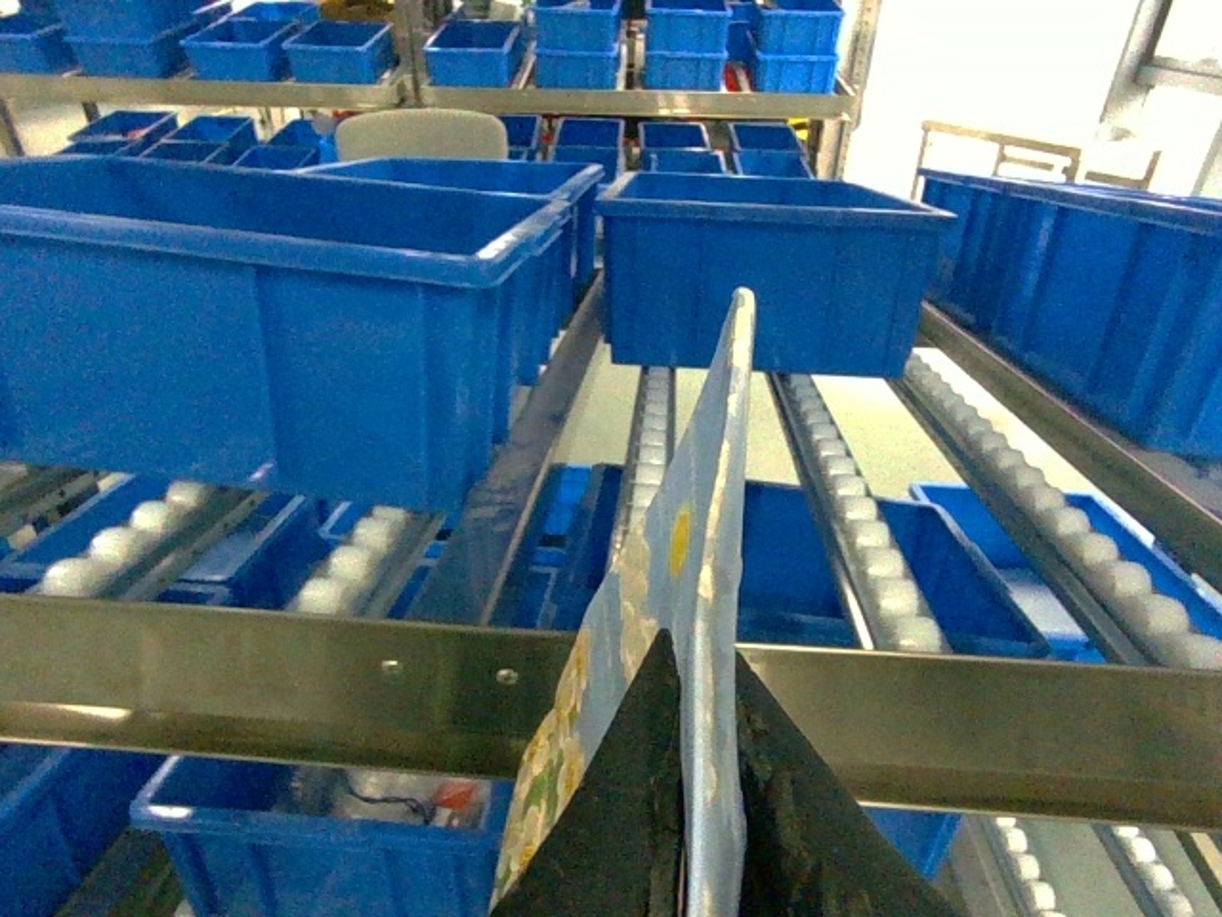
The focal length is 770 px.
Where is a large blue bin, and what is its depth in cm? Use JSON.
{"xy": [833, 256], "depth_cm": 74.3}
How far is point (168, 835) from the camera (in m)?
0.708
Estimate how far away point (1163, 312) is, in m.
0.564
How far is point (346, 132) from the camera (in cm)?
173.4
